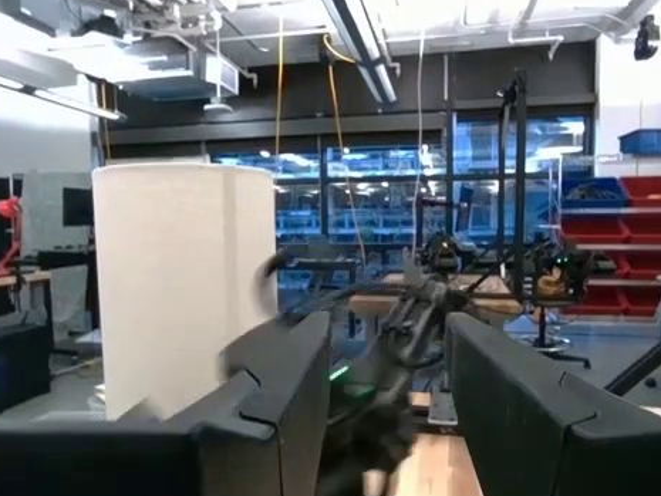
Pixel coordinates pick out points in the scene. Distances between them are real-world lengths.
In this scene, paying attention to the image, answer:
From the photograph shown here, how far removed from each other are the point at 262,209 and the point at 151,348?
141 millimetres

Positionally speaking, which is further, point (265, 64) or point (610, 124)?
point (265, 64)

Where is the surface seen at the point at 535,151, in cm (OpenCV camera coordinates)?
(189.7, -89.3, 419.6)

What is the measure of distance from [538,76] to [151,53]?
3461 millimetres

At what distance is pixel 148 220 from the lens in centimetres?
35.1

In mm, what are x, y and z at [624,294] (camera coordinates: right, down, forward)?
(2348, 375, 3556)

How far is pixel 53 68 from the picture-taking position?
3.93 meters

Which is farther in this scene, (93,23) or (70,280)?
(70,280)

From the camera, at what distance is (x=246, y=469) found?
48 millimetres

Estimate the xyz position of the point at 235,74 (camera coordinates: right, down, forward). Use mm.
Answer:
(-937, -1713, 4614)

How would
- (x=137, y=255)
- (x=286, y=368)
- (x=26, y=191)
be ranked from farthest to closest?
(x=26, y=191)
(x=137, y=255)
(x=286, y=368)

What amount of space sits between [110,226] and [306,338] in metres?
0.32

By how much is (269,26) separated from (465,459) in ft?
13.11

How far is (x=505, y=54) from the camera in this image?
13.868ft

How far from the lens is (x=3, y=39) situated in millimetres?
3502

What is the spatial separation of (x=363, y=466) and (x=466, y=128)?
439.1 cm

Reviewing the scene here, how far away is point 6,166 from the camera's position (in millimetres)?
3891

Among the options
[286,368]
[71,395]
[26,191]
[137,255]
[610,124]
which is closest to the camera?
[286,368]

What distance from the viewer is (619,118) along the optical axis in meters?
3.85

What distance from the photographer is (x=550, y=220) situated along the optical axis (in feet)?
12.89

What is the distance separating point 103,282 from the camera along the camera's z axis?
1.219 ft

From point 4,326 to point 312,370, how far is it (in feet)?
12.27

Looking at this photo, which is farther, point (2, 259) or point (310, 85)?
point (310, 85)
